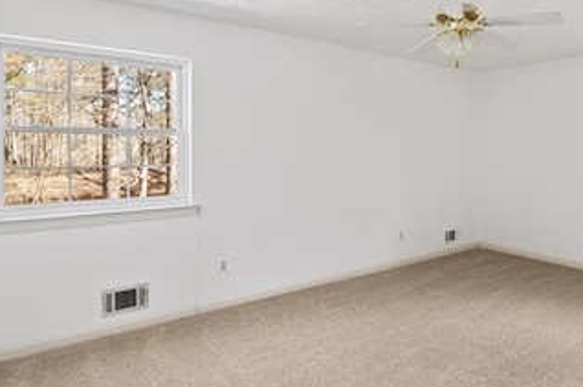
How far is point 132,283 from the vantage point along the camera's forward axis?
3968 mm

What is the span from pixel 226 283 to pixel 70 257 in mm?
1184

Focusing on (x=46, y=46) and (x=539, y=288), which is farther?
(x=539, y=288)

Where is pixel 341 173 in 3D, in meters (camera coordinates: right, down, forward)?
(0.55, -0.22, 4.99)

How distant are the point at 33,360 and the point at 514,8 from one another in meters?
3.97

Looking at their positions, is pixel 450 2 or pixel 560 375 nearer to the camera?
pixel 560 375

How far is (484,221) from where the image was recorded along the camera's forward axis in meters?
6.06

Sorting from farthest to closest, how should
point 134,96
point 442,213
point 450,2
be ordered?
point 442,213
point 134,96
point 450,2

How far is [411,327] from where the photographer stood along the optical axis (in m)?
3.66

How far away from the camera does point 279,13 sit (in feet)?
12.6

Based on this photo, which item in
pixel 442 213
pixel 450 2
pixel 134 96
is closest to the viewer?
pixel 450 2

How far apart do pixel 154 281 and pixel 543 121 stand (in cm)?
430

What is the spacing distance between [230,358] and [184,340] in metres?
0.51

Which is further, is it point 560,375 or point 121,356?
point 121,356

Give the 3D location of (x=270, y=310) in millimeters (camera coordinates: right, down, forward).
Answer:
(-125, 946, 4223)

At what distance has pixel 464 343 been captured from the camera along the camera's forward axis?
3283 millimetres

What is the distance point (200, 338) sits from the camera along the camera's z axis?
147 inches

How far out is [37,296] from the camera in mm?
3644

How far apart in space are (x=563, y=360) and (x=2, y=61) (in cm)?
405

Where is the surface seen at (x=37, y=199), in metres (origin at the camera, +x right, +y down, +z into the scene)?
(-1.67, 0.01, 3.76)

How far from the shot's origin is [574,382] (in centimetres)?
263

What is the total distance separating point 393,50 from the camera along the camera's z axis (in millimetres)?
4957

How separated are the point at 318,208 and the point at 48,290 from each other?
7.34 ft
